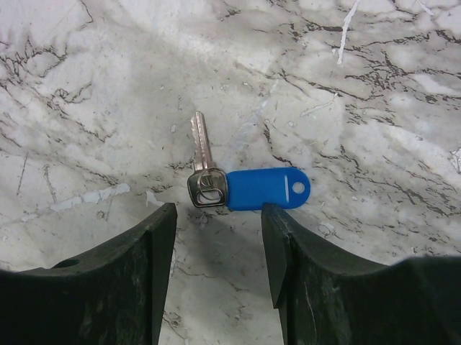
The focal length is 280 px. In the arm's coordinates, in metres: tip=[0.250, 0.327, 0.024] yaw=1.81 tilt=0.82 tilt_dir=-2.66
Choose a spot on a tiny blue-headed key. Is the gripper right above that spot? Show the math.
Tiny blue-headed key: pixel (242, 190)
Spot straight below the gripper: (222, 205)
Offset right in the picture ≈ 0.012 m
Offset up in the picture ≈ 0.010 m
Picture right, in the arm's axes = (cos(yaw), sin(yaw)) = (cos(1.81), sin(1.81)) = (-0.237, 0.972)
Picture up, in the arm's axes = (-sin(yaw), cos(yaw)) = (-0.972, -0.237)
Move = offset right · picture right + offset up · picture up = 0.012 · (-0.237, 0.972) + 0.010 · (-0.972, -0.237) = (-0.013, 0.009) m
Target = tip + move = (0.250, 0.327) + (-0.013, 0.009) = (0.237, 0.336) m
Length of the move = √((-0.013)² + 0.009²) = 0.016 m
Lined up (within 0.02 m)? 0.016 < 0.02, so yes
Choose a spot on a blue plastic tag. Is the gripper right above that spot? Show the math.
Blue plastic tag: pixel (284, 187)
Spot straight below the gripper: (222, 205)
Offset right in the picture ≈ 0.033 m
Offset up in the picture ≈ 0.012 m
Picture right, in the arm's axes = (cos(yaw), sin(yaw)) = (cos(1.81), sin(1.81)) = (-0.237, 0.972)
Picture up, in the arm's axes = (-sin(yaw), cos(yaw)) = (-0.972, -0.237)
Move = offset right · picture right + offset up · picture up = 0.033 · (-0.237, 0.972) + 0.012 · (-0.972, -0.237) = (-0.019, 0.029) m
Target = tip + move = (0.250, 0.327) + (-0.019, 0.029) = (0.231, 0.356) m
Length of the move = √((-0.019)² + 0.029²) = 0.035 m
Lined up (within 0.02 m)? 0.035 ≥ 0.02, so no
